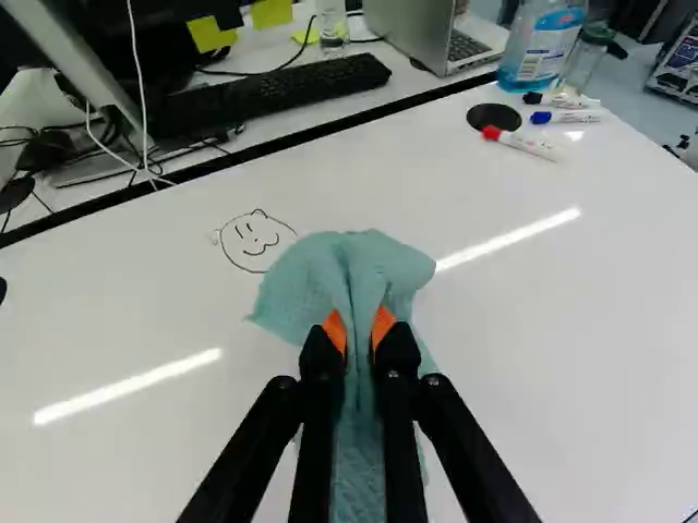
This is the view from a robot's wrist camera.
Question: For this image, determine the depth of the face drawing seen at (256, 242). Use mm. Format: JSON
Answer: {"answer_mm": 352}

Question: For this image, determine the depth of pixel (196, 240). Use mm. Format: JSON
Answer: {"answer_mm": 358}

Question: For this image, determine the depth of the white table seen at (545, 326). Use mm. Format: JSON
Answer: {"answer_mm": 273}

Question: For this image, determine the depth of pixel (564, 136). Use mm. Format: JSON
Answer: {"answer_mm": 412}

